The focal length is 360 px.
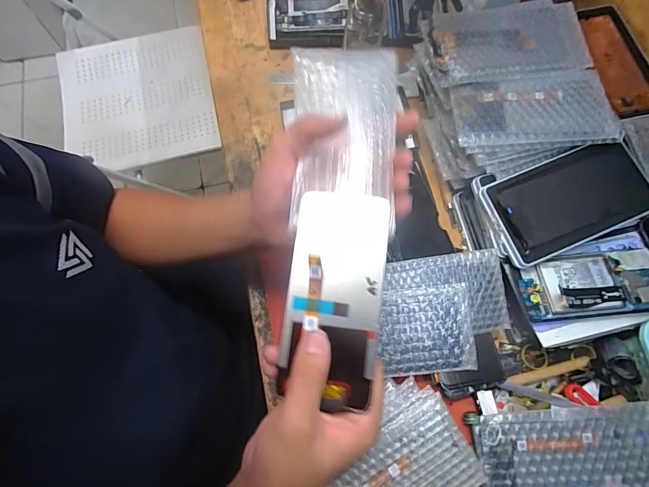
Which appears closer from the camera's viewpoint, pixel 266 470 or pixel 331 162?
pixel 266 470

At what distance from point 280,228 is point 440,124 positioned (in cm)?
26.6

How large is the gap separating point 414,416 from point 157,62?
0.94 metres

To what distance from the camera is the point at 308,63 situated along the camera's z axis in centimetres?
31.2

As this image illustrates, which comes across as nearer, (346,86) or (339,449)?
(339,449)

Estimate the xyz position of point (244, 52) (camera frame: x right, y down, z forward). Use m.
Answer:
(-0.121, -0.288, 0.545)

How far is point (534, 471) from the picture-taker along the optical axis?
1.185ft

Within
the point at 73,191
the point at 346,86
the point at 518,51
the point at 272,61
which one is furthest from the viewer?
the point at 272,61

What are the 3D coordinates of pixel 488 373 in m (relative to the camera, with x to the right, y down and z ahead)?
(0.176, 0.140, 0.387)

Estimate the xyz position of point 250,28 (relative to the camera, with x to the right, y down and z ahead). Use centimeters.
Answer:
(-11.3, -33.1, 55.4)

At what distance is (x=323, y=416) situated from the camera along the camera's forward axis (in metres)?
0.25

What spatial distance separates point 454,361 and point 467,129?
0.837 ft

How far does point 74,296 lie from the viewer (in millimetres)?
275

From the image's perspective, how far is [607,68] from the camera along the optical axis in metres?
0.48

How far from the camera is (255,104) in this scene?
0.51 m

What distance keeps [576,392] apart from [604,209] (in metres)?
0.20

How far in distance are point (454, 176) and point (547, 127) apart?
0.359ft

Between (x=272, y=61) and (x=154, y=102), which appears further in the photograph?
(x=154, y=102)

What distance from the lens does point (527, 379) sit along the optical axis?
1.311 feet

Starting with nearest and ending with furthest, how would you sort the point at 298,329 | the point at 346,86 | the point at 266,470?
the point at 266,470
the point at 298,329
the point at 346,86

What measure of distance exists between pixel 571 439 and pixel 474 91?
38.5 cm

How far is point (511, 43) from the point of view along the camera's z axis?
417mm

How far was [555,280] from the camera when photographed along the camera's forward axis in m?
0.40
